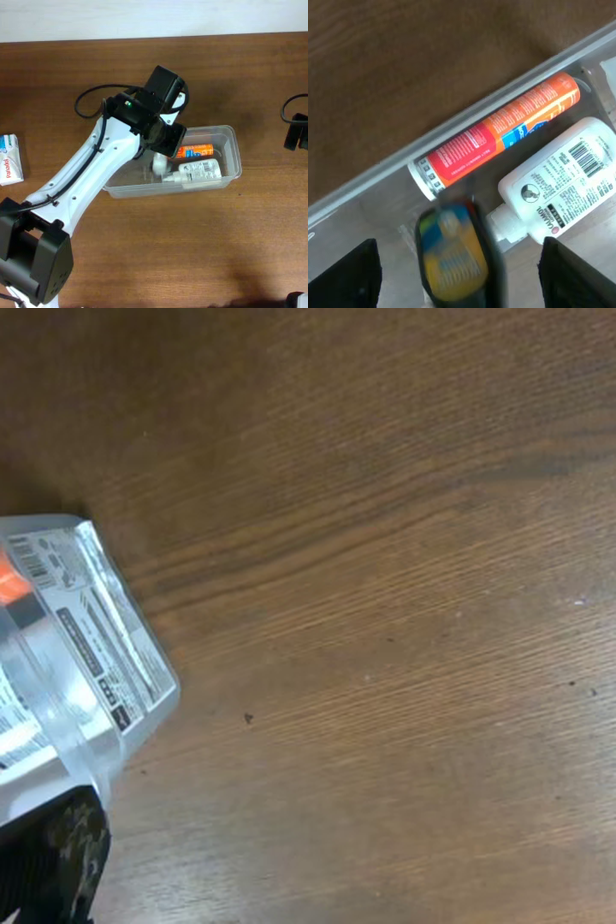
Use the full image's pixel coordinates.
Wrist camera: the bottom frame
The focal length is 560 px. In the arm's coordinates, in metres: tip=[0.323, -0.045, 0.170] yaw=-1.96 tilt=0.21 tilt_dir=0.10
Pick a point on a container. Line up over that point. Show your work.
Container: pixel (86, 634)
Going straight down, the gripper lands at: (412, 597)
Gap right in the picture ≈ -0.133 m
Gap up in the picture ≈ -0.007 m
Picture right, in the arm's axes = (cos(yaw), sin(yaw)) = (cos(-1.96), sin(-1.96)) = (-0.379, -0.925)
Picture up, in the arm's axes = (-sin(yaw), cos(yaw)) = (0.925, -0.379)
Move = gap right × picture right + gap up × picture up = -0.133 × (-0.379, -0.925) + (-0.007) × (0.925, -0.379) = (0.044, 0.126) m
Goal = tip + move = (0.323, -0.045) + (0.044, 0.126) = (0.367, 0.081) m
Distance to move = √(0.044² + 0.126²) = 0.133 m
Lined up before moving (within 0.02 m)? 0.133 ≥ 0.02, so no
